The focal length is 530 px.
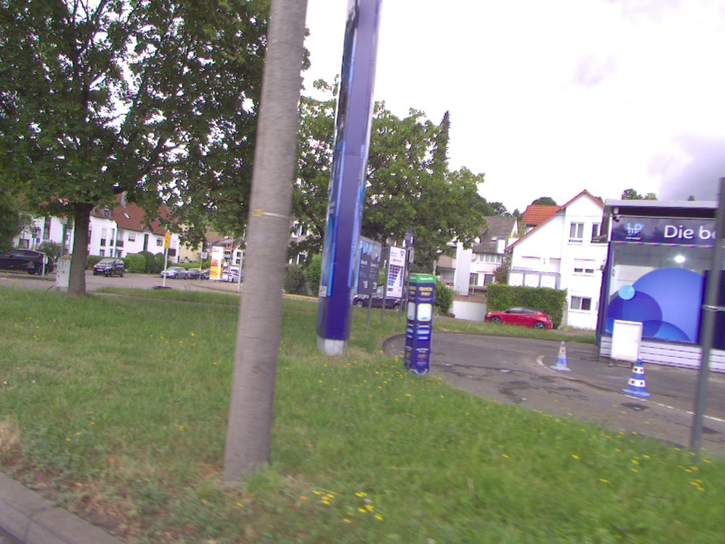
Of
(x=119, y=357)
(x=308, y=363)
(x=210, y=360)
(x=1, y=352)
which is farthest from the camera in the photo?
(x=308, y=363)

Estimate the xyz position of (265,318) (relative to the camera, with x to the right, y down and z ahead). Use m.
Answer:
(-0.62, 0.28, 3.34)

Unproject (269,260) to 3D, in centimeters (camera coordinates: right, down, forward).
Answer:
(-60, -7, 336)

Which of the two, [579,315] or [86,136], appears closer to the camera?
[86,136]

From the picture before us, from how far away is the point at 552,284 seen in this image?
39.7 m

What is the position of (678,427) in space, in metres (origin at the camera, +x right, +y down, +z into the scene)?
(4.09, 1.94, 6.92)

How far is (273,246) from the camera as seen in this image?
3.38 meters

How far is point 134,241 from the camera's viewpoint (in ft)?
246

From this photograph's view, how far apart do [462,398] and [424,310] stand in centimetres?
179

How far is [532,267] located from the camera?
42736 mm

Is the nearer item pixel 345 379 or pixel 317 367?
pixel 345 379

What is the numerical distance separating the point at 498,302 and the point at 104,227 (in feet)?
188

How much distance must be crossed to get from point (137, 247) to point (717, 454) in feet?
259

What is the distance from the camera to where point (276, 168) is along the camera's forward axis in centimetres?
339

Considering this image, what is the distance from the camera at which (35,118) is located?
1031 cm

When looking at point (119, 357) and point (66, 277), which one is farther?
point (66, 277)

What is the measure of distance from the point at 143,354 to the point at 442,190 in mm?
15863

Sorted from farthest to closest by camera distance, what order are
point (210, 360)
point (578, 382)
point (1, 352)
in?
point (578, 382) > point (210, 360) > point (1, 352)

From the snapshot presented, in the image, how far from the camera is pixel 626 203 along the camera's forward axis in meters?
13.6

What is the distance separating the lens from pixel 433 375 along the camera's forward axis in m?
9.10

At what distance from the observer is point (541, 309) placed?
115ft

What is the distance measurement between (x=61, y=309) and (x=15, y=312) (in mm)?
2217

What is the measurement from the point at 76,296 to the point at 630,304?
47.1 feet
